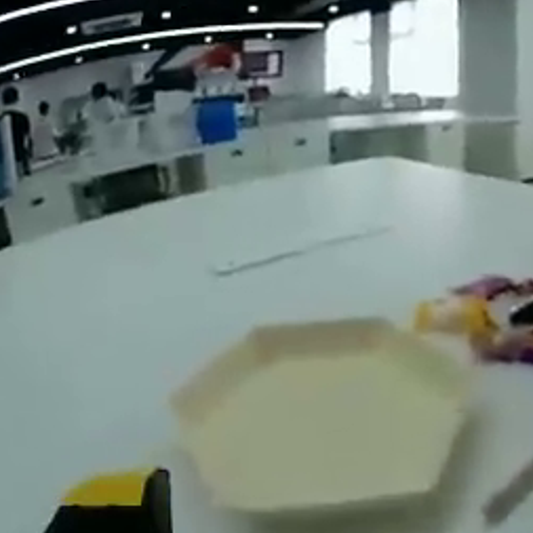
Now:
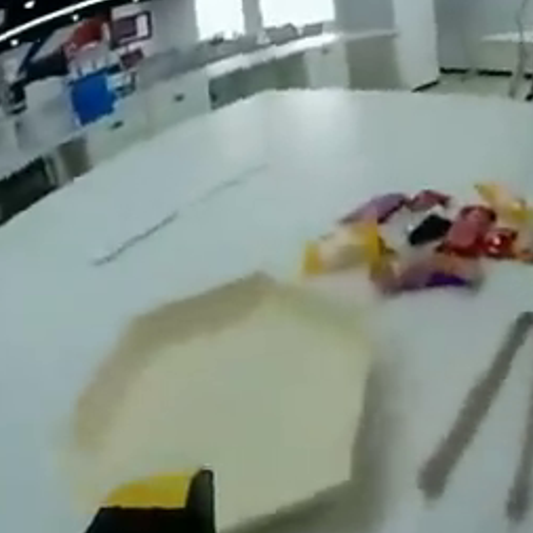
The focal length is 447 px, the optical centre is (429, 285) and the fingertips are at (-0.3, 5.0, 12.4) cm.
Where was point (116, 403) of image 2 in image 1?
[228, 392]
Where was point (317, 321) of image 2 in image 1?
[421, 367]
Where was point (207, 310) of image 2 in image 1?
[324, 337]
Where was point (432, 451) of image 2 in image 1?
[500, 490]
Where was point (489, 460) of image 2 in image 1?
out of view
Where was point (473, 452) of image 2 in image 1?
out of view
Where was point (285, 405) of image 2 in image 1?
[381, 427]
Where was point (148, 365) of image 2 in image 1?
[262, 368]
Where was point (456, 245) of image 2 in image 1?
out of view
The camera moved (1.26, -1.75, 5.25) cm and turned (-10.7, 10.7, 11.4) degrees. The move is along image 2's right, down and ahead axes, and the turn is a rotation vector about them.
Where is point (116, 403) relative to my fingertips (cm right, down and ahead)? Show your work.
Match in image 1: (228, 392)
Lens distortion: too large to triangulate
Depth ~ 24.5 cm
Right of the camera ~ -21.6 cm
Down from the camera ~ 8.2 cm
From the fingertips = (right, down, depth) - fingertips = (-21.6, 8.2, 24.5) - (-0.3, 5.0, 12.4) = (-21.3, 3.2, 12.1) cm
Would closing now pinch that exact spot? no
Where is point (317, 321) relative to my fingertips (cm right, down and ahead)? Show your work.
Match in image 1: (421, 367)
Lens distortion: too large to triangulate
Depth ~ 30.3 cm
Right of the camera ~ -7.8 cm
Down from the camera ~ 2.5 cm
From the fingertips = (right, down, depth) - fingertips = (-7.8, 2.5, 30.3) - (-0.3, 5.0, 12.4) = (-7.5, -2.5, 17.9) cm
Would closing now pinch that exact spot? no
